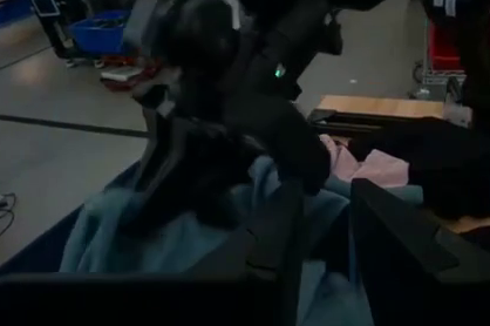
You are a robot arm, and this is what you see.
approach-axis distance from fingertips to the grey-blue garment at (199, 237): 10.2 centimetres
the grey-blue garment left or right of hand: Left
